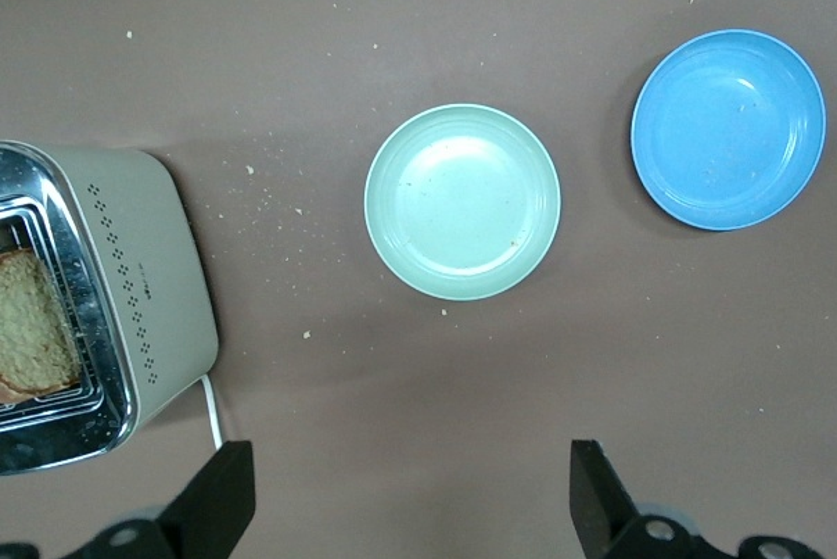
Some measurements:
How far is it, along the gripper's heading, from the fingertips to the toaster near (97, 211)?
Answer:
25.5 cm.
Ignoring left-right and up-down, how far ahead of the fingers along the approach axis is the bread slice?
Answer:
22.1 cm.
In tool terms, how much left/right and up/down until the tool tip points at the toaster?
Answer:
26.1 cm to the left, 6.9 cm up.
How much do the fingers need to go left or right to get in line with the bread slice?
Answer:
28.9 cm to the left.
